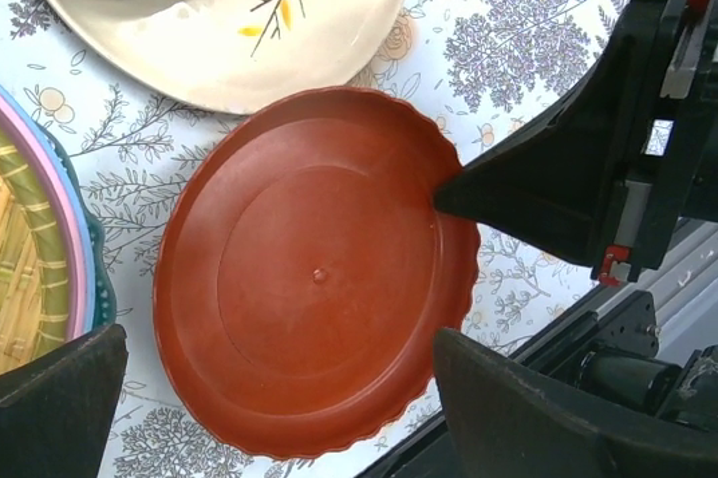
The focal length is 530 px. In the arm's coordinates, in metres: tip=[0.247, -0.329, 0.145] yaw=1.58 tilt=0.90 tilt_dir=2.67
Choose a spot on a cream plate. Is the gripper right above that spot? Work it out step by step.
Cream plate: at (271, 30)
Going straight down, the gripper lands at: (184, 301)
Error right in the picture ~ 0.057 m
Error up in the picture ~ 0.127 m
Picture right, in the arm's axes = (cos(yaw), sin(yaw)) = (cos(1.58), sin(1.58)) = (-0.009, 1.000)
Picture up, in the arm's axes = (-sin(yaw), cos(yaw)) = (-1.000, -0.009)
Move = error right * picture right + error up * picture up = 0.057 * (-0.009, 1.000) + 0.127 * (-1.000, -0.009) = (-0.128, 0.056) m
Target = tip + move = (0.247, -0.329) + (-0.128, 0.056) = (0.119, -0.273) m
Length of the move = sqrt((-0.128)**2 + 0.056**2) = 0.140 m
Lined up (within 0.02 m)? 0.140 >= 0.02, so no
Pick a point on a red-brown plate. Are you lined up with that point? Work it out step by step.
Red-brown plate: at (312, 271)
Going straight down, the gripper lands at: (184, 301)
Error right in the picture ~ 0.062 m
Error up in the picture ~ 0.010 m
Picture right, in the arm's axes = (cos(yaw), sin(yaw)) = (cos(1.58), sin(1.58)) = (-0.009, 1.000)
Picture up, in the arm's axes = (-sin(yaw), cos(yaw)) = (-1.000, -0.009)
Move = error right * picture right + error up * picture up = 0.062 * (-0.009, 1.000) + 0.010 * (-1.000, -0.009) = (-0.011, 0.062) m
Target = tip + move = (0.247, -0.329) + (-0.011, 0.062) = (0.236, -0.267) m
Length of the move = sqrt((-0.011)**2 + 0.062**2) = 0.063 m
Lined up (within 0.02 m)? 0.063 >= 0.02, so no
